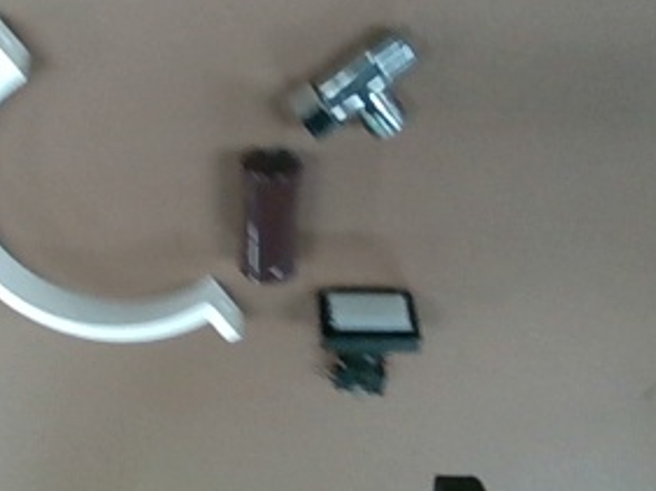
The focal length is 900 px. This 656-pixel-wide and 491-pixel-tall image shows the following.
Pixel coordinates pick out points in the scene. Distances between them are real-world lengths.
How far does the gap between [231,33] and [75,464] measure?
0.286 meters

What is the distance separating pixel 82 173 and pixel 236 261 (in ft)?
0.301

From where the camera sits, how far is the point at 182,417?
524 mm

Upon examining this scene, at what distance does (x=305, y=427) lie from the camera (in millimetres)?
535

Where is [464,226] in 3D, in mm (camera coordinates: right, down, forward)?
(68, -10, 470)

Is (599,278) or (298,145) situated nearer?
(298,145)

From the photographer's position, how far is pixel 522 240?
1.565 feet

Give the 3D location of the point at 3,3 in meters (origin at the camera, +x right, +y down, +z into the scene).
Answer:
(-0.145, -0.108, 0.384)

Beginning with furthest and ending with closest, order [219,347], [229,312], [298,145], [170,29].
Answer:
[219,347] → [229,312] → [298,145] → [170,29]

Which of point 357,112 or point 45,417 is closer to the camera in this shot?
point 357,112

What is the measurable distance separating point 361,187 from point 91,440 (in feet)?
0.739

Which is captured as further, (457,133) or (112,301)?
(112,301)

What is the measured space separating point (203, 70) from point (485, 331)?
0.701 feet

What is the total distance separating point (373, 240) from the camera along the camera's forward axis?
1.539 ft

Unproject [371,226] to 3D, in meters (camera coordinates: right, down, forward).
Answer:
(0.021, -0.010, 0.465)

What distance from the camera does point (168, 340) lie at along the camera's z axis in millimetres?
493

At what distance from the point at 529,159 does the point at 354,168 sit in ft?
0.279

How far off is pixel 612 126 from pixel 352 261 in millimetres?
143

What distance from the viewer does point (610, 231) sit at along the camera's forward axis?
0.479 m

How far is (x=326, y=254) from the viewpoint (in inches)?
18.56

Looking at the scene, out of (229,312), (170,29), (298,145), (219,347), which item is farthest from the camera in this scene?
(219,347)

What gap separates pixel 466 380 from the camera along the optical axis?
20.69 inches

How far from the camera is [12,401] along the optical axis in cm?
50.8
